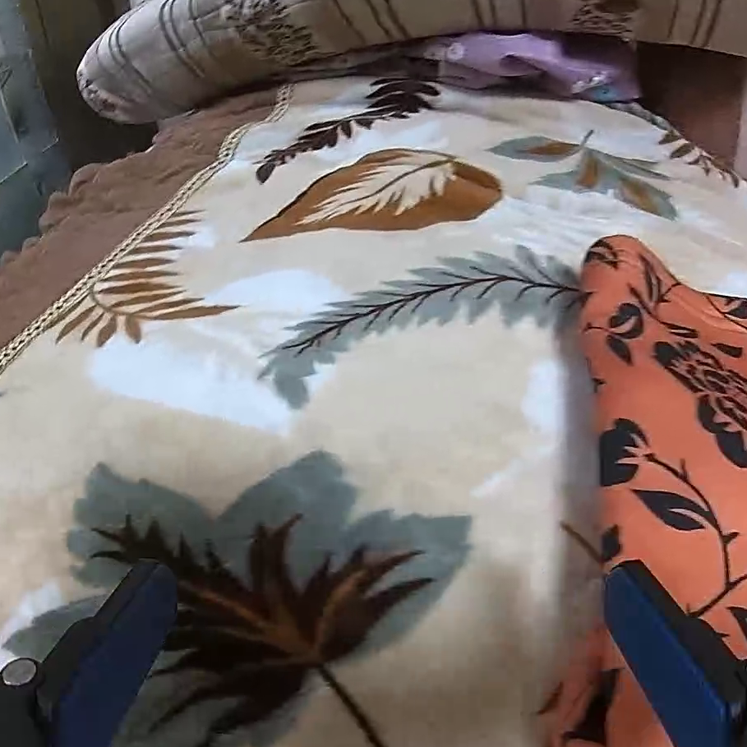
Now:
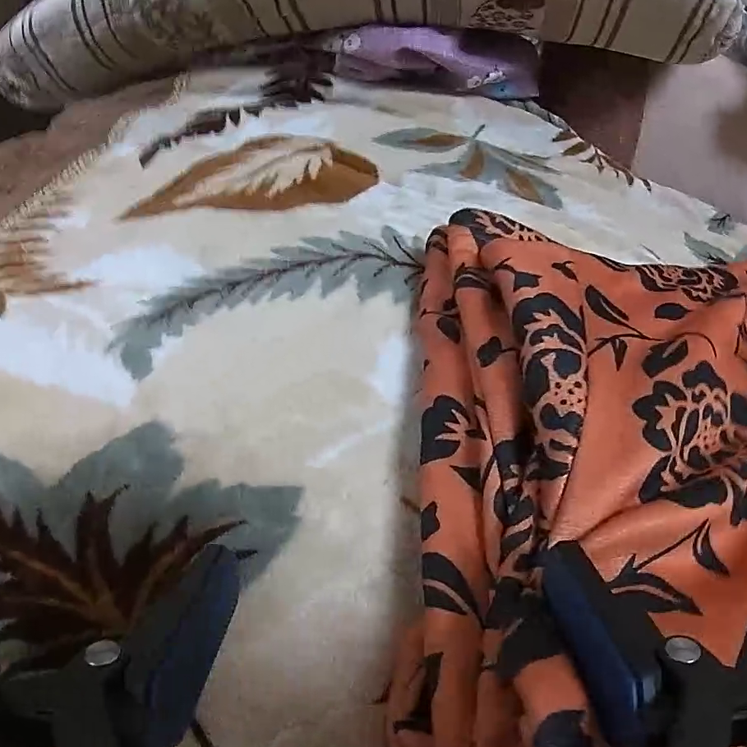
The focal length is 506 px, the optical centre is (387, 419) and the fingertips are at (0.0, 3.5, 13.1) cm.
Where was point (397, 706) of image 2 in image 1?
[564, 718]
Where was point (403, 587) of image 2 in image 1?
[567, 608]
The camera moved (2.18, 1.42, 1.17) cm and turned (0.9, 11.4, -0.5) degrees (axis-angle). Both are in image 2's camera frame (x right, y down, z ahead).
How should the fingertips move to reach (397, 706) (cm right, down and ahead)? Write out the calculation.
Match in image 1: (564, 718)
Lens distortion: too large to triangulate
Depth: about 11.9 cm
Right of the camera: about 0.3 cm
Down from the camera: about 7.6 cm
Offset = (right, down, depth) - fingertips = (0.3, 7.6, 11.9) - (0.0, 3.5, 13.1) = (0.3, 4.1, -1.2) cm
Between the fingers? no
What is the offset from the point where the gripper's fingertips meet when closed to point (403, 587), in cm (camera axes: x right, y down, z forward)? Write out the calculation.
Match in image 1: (567, 608)
Lens distortion: too large to triangulate
Depth: about 14.6 cm
Right of the camera: about 0.5 cm
Down from the camera: about 5.0 cm
Offset = (right, down, depth) - fingertips = (0.5, 5.0, 14.6) - (0.0, 3.5, 13.1) = (0.5, 1.5, 1.5) cm
Between the fingers? no
